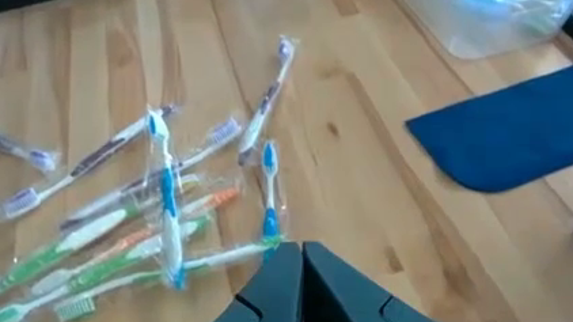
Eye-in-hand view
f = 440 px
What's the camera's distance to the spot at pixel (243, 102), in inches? around 18.1 in
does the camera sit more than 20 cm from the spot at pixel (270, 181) yep
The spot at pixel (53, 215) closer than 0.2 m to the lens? nope
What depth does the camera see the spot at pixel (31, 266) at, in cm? around 33.6 cm
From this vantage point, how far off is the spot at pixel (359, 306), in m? around 0.072 m
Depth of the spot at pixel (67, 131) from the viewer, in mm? around 452 mm
